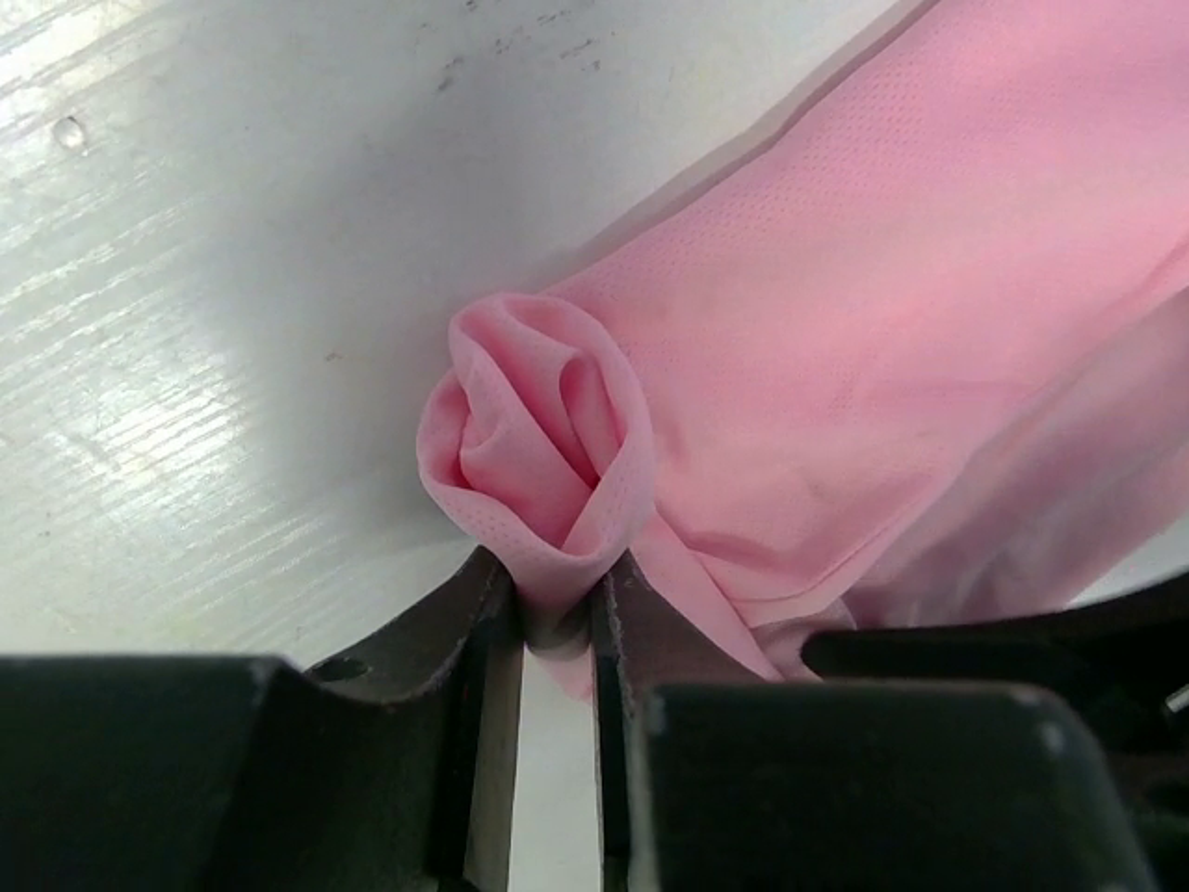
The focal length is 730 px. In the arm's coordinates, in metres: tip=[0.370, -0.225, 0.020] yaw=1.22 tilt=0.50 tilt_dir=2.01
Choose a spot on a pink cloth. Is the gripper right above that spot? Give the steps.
Pink cloth: at (877, 391)
Going straight down, the gripper lands at: (550, 515)
Error right in the image: about 0.079 m
Error up in the image: about 0.018 m
Image right, in the arm's axes = (cos(yaw), sin(yaw)) = (cos(1.22), sin(1.22)) = (0.344, 0.939)
Image up, in the arm's axes = (-sin(yaw), cos(yaw)) = (-0.939, 0.344)
Move = error right * image right + error up * image up = 0.079 * (0.344, 0.939) + 0.018 * (-0.939, 0.344) = (0.010, 0.080) m
Goal = tip + move = (0.370, -0.225) + (0.010, 0.080) = (0.380, -0.145) m
Length of the move = sqrt(0.010^2 + 0.080^2) = 0.081 m
Lined up (within 0.02 m)? 0.081 >= 0.02, so no
